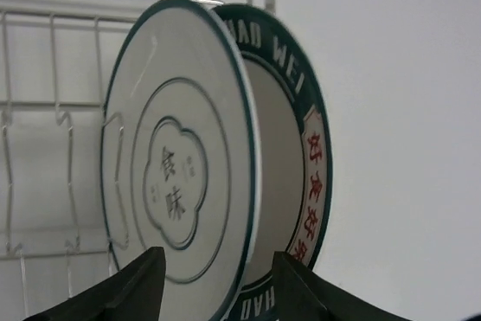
lateral offset of the plate seen at x=271, y=61 from the gripper fingers?
Right: 25 mm.
Say whether the arm needs to shift left or right to align with the dish rack seen at x=24, y=66.
Left.
How far ahead of your fingertips is the dish rack seen at x=24, y=66, counting only the way the gripper faces?
~169 mm.
How far in front of the tool tip does the plate seen at x=271, y=61 sit along the tool axis, ignoring sideways offset?
~67 mm.
